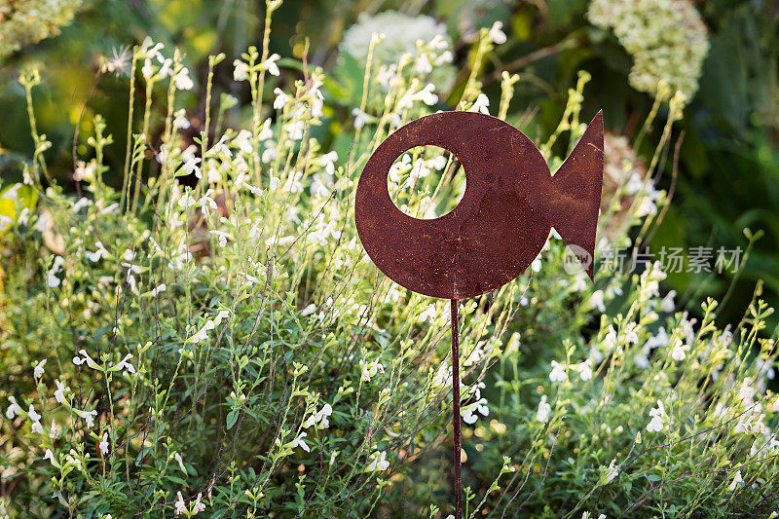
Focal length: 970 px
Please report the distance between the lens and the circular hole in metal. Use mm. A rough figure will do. 929 mm.
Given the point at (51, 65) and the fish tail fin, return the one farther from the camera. The point at (51, 65).
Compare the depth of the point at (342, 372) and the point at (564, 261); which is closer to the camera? The point at (342, 372).
